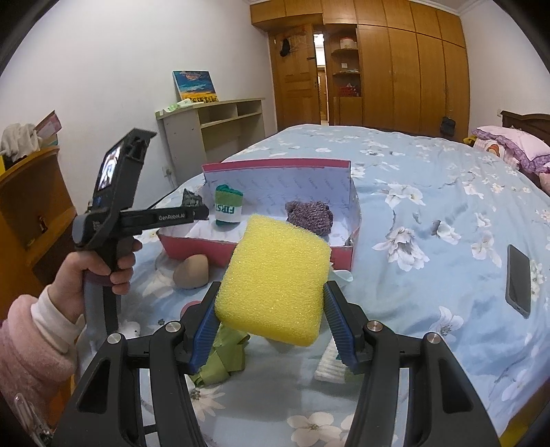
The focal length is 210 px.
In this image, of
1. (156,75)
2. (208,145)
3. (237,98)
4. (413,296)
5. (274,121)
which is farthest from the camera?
(274,121)

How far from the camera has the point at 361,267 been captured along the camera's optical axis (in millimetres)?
243

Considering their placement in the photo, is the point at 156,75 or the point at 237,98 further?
the point at 237,98

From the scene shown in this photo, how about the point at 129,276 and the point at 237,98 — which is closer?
the point at 129,276

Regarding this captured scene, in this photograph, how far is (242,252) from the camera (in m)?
0.117

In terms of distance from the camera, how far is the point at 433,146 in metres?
0.860

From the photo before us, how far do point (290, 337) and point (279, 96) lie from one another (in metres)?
3.750

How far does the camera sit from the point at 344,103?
99.87 inches

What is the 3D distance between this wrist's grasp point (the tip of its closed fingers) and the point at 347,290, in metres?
0.124

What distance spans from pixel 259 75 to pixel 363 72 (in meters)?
1.503

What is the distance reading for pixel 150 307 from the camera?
0.227 meters

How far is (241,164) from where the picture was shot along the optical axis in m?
0.359

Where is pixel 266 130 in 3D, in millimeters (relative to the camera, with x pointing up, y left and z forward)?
(1594, 138, 3104)

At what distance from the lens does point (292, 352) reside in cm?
16.8

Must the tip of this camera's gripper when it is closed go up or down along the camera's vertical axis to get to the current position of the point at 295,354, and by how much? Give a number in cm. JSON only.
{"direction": "down", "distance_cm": 7.5}

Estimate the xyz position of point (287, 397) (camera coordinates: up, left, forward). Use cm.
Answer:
(-13.8, -1.0, 13.5)

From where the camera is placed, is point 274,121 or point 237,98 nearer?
point 237,98

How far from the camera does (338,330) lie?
79 mm

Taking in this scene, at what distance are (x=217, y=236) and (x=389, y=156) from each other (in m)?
0.645

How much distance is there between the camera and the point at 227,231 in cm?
34.5

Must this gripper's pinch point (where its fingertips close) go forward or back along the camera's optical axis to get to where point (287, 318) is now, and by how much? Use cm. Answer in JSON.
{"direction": "back", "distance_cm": 3.0}

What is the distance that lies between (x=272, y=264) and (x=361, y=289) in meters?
0.148

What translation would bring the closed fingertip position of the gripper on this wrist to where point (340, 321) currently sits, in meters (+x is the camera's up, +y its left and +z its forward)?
(0.000, -0.026, -0.051)

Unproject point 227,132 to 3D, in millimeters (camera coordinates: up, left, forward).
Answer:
(1071, 523, 2094)

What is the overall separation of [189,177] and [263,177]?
1.409 meters

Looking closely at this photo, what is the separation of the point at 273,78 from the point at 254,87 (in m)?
0.693

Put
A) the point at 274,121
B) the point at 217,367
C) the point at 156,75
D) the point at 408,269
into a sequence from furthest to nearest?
the point at 274,121, the point at 156,75, the point at 408,269, the point at 217,367
